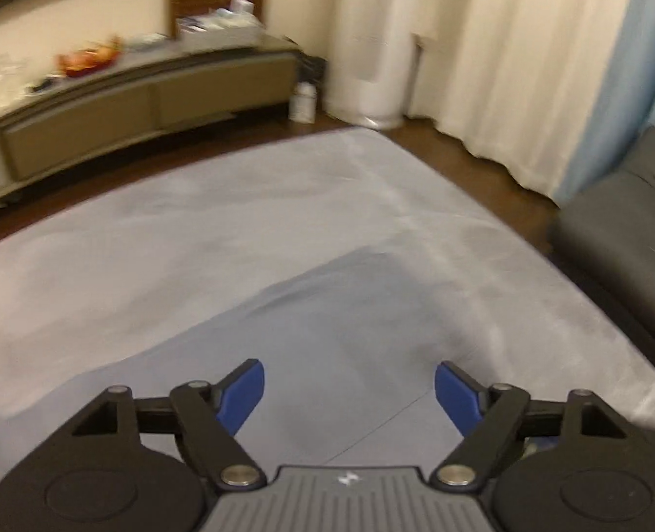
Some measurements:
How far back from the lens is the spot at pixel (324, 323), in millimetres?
About 306 millimetres
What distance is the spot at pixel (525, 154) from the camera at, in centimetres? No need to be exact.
About 140 centimetres
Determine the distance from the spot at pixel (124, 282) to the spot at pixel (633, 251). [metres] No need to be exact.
About 0.92 metres
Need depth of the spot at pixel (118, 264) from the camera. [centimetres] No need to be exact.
About 33 centimetres
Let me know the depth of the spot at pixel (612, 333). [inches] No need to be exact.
About 13 inches
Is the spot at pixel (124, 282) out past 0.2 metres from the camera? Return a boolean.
True
